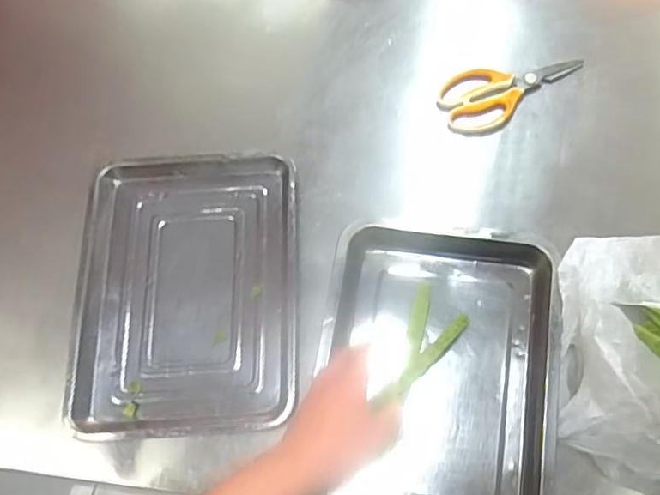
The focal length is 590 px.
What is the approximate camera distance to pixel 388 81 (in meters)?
0.81

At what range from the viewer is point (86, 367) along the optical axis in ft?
2.39

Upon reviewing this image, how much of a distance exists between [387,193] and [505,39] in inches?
11.32

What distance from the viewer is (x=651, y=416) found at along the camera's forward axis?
0.50 metres

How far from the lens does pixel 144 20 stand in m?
0.90

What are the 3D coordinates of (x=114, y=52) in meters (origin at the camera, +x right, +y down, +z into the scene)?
(-0.286, -0.266, 0.883)

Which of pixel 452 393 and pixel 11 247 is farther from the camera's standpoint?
pixel 11 247

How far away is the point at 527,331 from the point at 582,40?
437mm

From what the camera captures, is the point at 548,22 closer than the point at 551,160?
No

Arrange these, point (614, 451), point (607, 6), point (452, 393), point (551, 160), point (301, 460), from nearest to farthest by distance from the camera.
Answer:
1. point (301, 460)
2. point (614, 451)
3. point (452, 393)
4. point (551, 160)
5. point (607, 6)

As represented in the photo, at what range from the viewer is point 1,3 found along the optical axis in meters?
0.93

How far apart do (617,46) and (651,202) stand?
239mm

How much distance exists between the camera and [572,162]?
74.1 cm

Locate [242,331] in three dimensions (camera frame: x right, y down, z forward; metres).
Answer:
(-0.099, 0.101, 0.726)

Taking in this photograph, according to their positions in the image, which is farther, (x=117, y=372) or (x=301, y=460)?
(x=117, y=372)

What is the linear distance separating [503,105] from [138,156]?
48.8 centimetres

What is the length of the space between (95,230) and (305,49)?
36.9 cm

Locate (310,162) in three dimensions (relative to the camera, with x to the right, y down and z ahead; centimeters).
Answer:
(-2.1, -11.0, 78.8)

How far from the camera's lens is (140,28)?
2.922 ft

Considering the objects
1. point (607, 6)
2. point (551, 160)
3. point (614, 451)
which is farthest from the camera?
point (607, 6)

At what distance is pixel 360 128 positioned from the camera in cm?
79.7

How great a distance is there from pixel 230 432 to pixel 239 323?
0.13 m

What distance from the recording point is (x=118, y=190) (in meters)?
0.80
